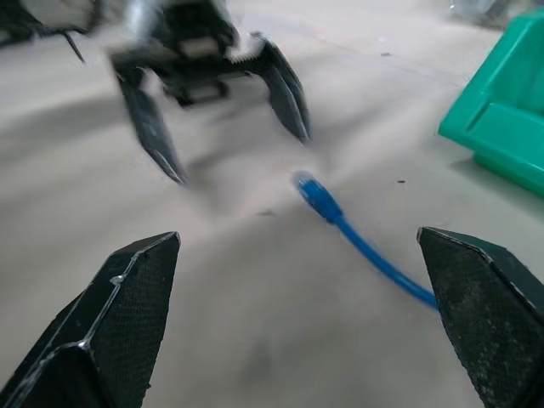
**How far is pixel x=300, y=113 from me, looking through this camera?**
198 mm

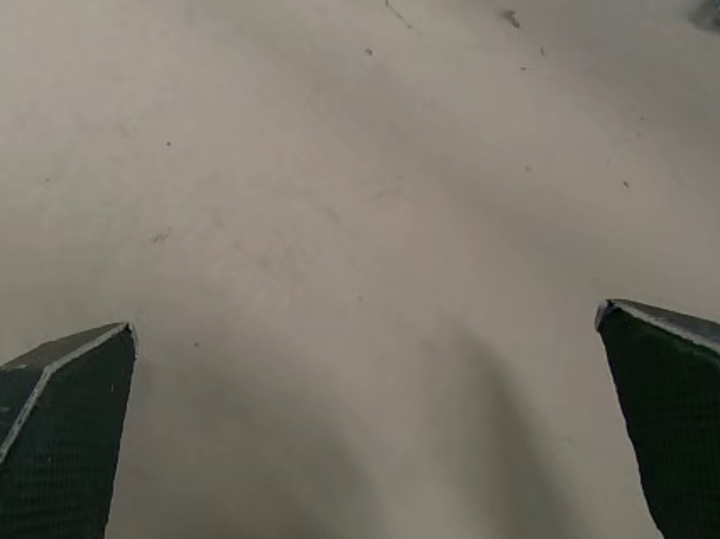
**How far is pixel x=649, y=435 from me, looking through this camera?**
88 mm

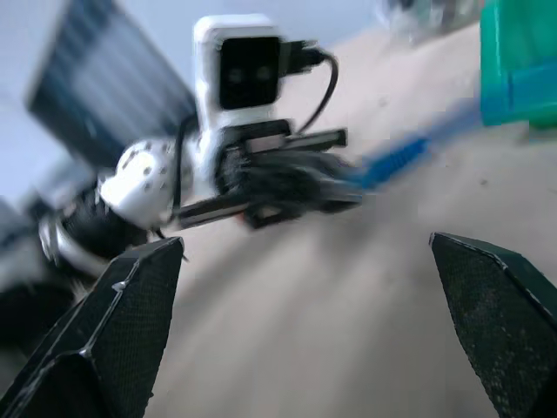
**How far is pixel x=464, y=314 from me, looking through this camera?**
84 mm

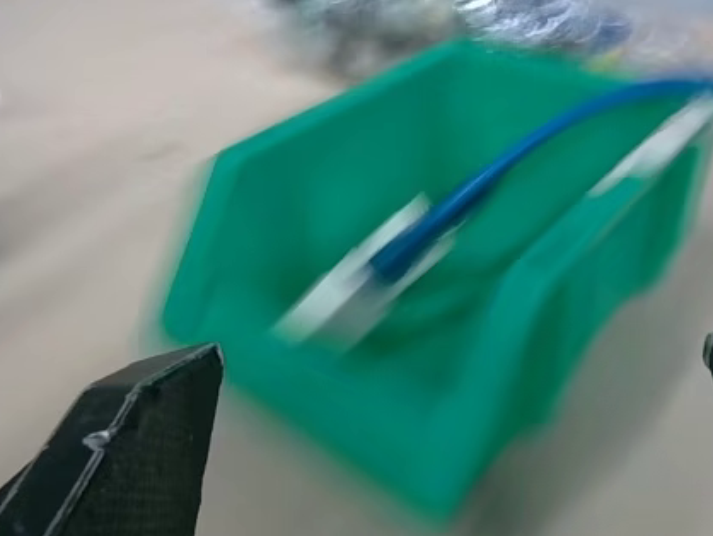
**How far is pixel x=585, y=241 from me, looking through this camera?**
170 mm

